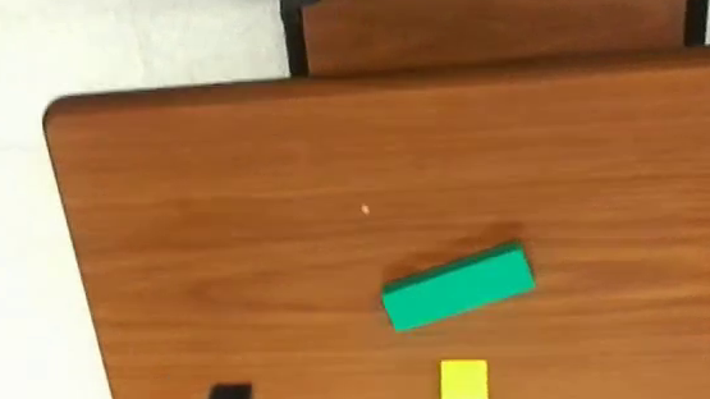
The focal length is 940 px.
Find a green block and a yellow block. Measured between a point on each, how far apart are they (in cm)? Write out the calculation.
Green block: at (476, 280), depth ≈ 56.8 cm
Yellow block: at (465, 374), depth ≈ 60.9 cm
Offset in the image plane ≈ 6.0 cm
Depth offset = 60.9 − 56.8 = 4.1 cm
Straight-line distance = √(offset in the image plane² + depth offset²) = √(6.0² + 4.1²) = 7.3 cm
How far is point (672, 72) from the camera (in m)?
0.512
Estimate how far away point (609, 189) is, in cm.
54.3
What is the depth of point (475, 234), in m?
0.565
